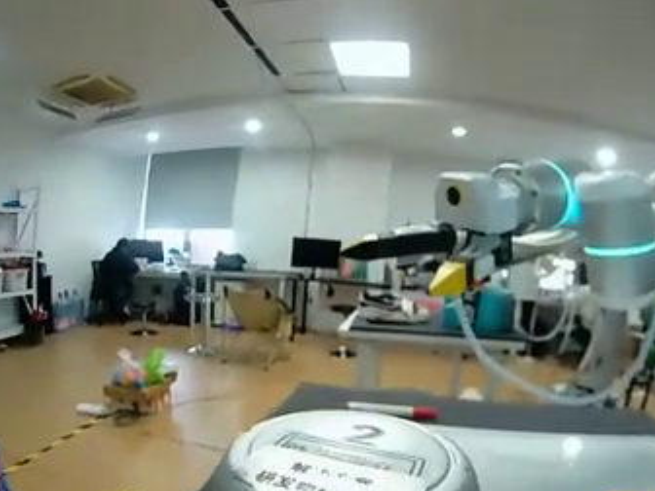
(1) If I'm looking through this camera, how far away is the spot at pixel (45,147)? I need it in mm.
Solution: 4054 mm, roughly.
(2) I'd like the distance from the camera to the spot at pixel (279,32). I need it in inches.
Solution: It's 108.4 in away.
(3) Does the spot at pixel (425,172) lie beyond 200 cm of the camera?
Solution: Yes.
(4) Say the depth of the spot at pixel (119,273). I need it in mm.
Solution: I'd estimate 4974 mm.
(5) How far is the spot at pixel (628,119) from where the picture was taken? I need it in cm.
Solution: I'd say 308.8 cm.
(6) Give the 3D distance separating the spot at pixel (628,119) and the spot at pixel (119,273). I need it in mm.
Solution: That's roughly 6082 mm.
